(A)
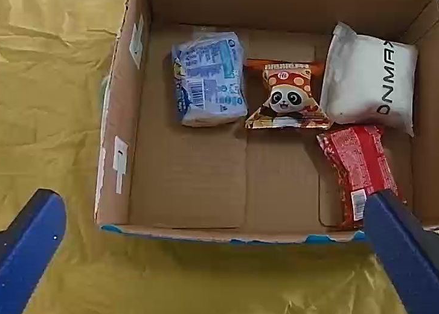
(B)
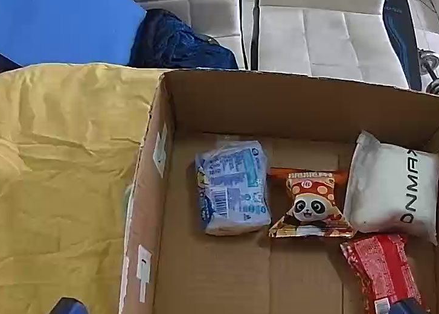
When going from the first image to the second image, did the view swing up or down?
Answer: up
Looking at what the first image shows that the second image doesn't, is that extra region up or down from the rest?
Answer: down
